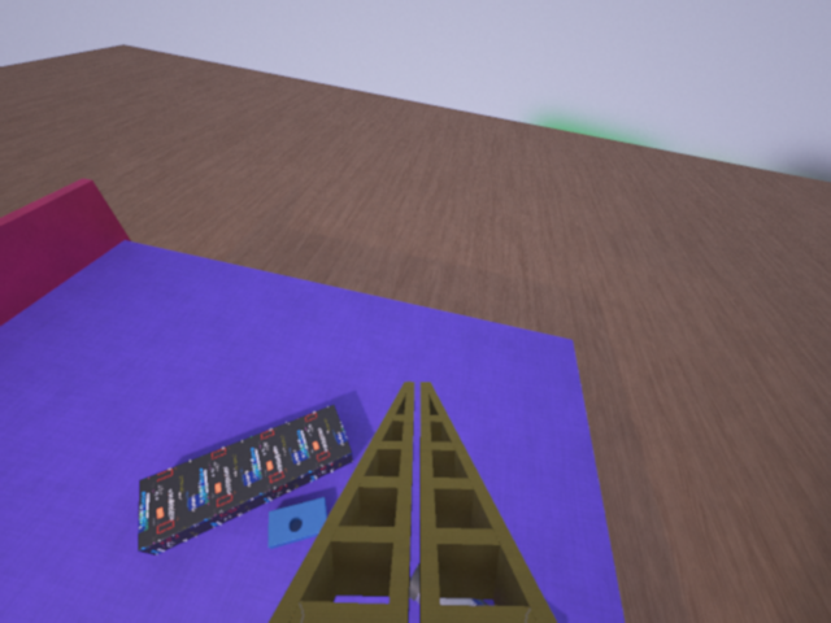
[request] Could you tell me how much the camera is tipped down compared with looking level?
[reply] 47 deg.
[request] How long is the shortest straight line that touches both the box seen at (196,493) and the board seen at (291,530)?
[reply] 1.5 centimetres.
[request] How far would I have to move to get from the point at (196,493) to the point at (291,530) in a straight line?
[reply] 11.6 centimetres.
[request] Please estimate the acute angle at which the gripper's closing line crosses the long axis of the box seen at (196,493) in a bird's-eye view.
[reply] 29 deg.
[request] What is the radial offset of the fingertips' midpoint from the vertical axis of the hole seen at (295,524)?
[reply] 10.1 centimetres.
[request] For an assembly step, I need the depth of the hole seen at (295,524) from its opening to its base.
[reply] 1.5 centimetres.
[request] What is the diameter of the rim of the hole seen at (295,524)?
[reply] 1.5 centimetres.
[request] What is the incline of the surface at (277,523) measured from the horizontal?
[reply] 0 deg.
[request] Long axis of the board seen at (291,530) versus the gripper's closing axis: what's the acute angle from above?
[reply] 16 deg.
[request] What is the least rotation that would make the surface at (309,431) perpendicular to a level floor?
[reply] 90 deg.
